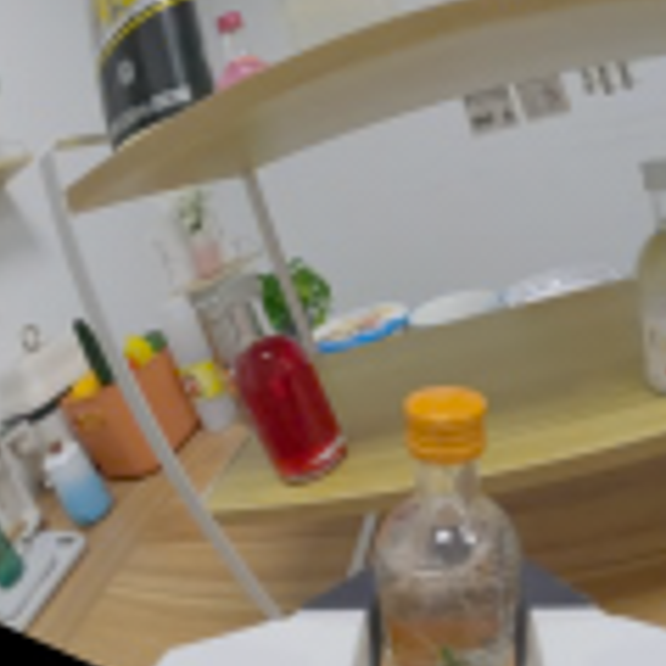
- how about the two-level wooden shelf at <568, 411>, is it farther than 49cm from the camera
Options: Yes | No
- No
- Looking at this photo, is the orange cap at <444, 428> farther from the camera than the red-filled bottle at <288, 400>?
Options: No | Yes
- No
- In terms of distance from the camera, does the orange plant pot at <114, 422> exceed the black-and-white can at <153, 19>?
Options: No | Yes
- Yes
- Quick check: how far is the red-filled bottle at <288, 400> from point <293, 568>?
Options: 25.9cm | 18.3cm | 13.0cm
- 25.9cm
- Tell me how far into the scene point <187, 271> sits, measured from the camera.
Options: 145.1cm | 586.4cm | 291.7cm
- 145.1cm
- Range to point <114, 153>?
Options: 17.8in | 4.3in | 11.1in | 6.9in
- 6.9in
